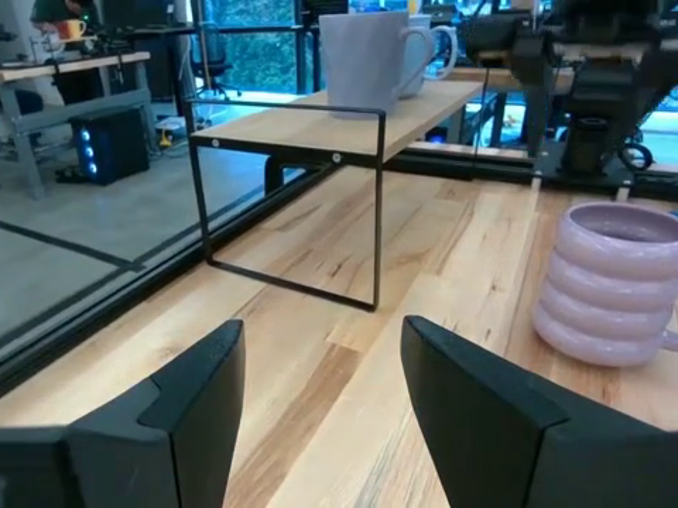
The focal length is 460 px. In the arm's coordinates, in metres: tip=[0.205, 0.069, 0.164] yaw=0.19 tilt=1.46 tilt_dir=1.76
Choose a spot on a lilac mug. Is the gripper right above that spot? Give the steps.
Lilac mug: at (613, 284)
Where the gripper would land: below the image
Gap right in the image ≈ 0.216 m
Gap up in the image ≈ 0.181 m
Image right, in the arm's axes = (cos(yaw), sin(yaw)) = (cos(0.19), sin(0.19)) = (0.982, 0.189)
Image up, in the arm's axes = (-sin(yaw), cos(yaw)) = (-0.189, 0.982)
Move = gap right × image right + gap up × image up = 0.216 × (0.982, 0.189) + 0.181 × (-0.189, 0.982) = (0.178, 0.219) m
New position = tip + move = (0.205, 0.069) + (0.178, 0.219) = (0.383, 0.288) m
Length of the move = √(0.178² + 0.219²) = 0.282 m
Lined up (within 0.02 m)? 0.282 ≥ 0.02, so no
